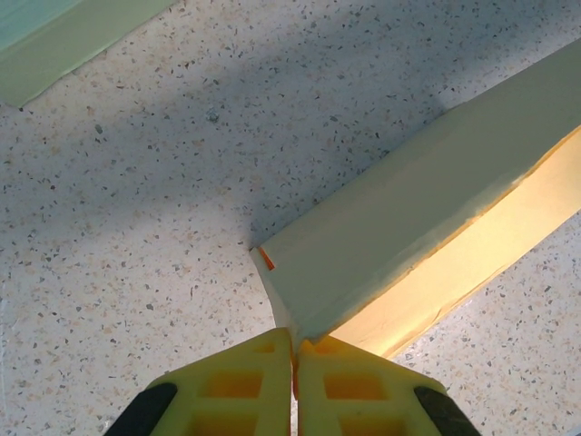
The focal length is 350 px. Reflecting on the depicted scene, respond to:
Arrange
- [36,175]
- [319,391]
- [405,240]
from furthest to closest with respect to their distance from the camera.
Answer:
[36,175]
[405,240]
[319,391]

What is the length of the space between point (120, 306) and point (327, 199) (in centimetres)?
13.5

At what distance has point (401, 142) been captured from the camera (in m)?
0.223

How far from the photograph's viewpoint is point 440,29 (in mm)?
225

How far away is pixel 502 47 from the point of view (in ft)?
0.756

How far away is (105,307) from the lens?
0.656ft

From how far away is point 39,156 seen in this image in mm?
194

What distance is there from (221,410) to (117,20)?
0.659ft

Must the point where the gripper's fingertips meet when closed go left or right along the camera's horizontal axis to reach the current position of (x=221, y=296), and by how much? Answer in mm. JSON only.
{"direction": "left", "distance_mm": 42}

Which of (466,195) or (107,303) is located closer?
(466,195)

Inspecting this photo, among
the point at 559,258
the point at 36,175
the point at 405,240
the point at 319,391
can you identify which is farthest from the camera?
the point at 559,258

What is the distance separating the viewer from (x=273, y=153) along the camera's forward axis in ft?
0.694

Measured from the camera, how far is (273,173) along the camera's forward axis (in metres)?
0.212

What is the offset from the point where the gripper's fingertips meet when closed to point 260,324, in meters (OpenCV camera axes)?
(-0.019, 0.030, 0.118)

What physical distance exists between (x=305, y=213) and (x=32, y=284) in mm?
159

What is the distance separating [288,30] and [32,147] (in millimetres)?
161

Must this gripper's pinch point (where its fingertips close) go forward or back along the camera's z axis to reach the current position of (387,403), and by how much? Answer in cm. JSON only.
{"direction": "back", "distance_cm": 3.5}

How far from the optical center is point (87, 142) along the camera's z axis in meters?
0.197

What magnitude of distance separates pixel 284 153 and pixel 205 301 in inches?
3.91

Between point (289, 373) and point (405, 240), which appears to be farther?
point (405, 240)

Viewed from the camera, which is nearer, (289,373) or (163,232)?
(289,373)

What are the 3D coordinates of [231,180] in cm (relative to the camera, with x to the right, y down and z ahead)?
(-3.4, -2.2, 20.9)

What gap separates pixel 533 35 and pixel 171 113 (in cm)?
24.1

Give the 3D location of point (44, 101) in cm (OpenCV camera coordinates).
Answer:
(-13.7, -6.5, 19.4)

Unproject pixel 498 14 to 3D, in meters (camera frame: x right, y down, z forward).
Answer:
(0.137, -0.133, 0.230)

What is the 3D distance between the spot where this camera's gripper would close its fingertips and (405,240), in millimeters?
41

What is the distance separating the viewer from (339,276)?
0.318 ft
